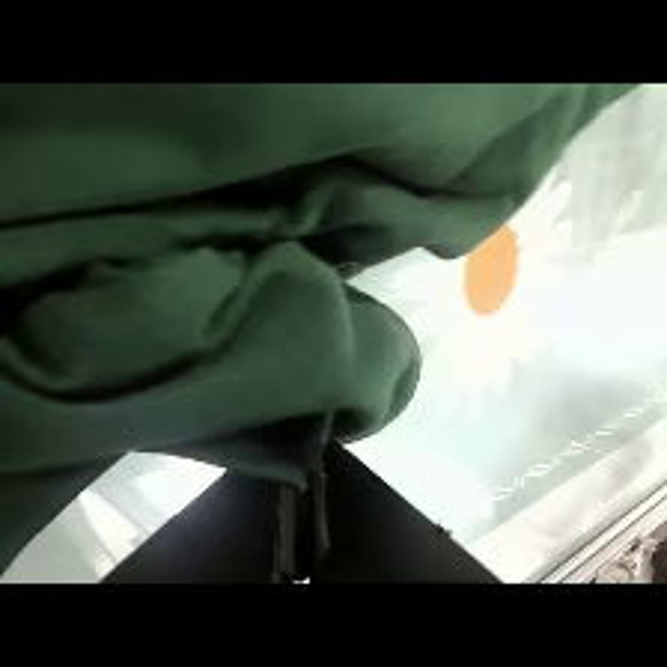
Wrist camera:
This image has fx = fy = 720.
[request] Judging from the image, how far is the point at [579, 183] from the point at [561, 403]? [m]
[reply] Around 0.111 m.
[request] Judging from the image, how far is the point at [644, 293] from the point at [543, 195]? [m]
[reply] Around 0.129 m.
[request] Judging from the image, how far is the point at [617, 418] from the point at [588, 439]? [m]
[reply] Around 0.033 m.
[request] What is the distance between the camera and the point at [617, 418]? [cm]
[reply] It's 41.4 cm away.
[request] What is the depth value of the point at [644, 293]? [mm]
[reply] Depth: 395 mm.
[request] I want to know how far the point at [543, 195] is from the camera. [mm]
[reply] About 305 mm.
